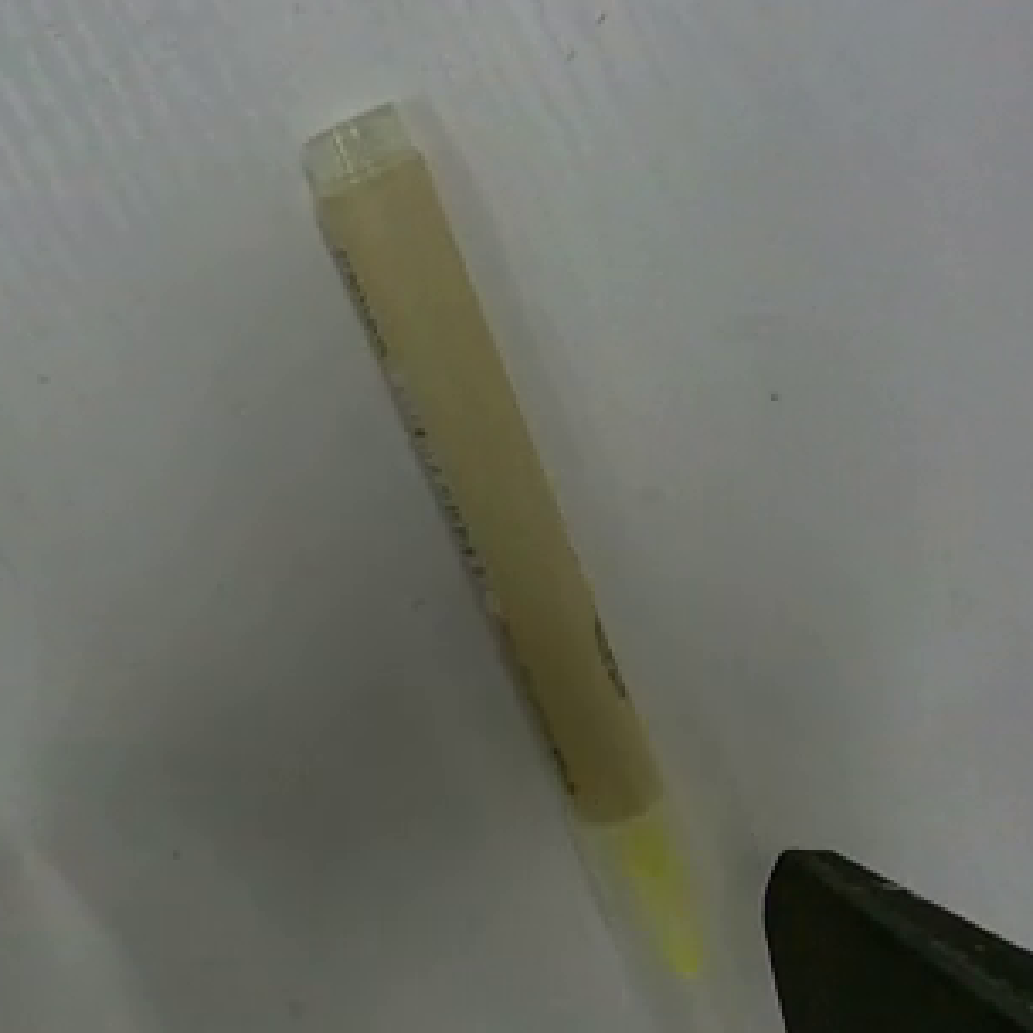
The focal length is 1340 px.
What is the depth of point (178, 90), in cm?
13.4
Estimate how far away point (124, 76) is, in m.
0.134
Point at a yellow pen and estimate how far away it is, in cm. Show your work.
Location: (497, 518)
Edge pixels: (344, 120), (671, 970)
Apparent size = sqrt((671 - 344)**2 + (970 - 120)**2) = 911 px
True size ~ 10.9 cm
Distance = focal length * true size / apparent size = 1340 * 10.9 / 911 = 16.0 cm
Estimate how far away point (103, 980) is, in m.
0.172
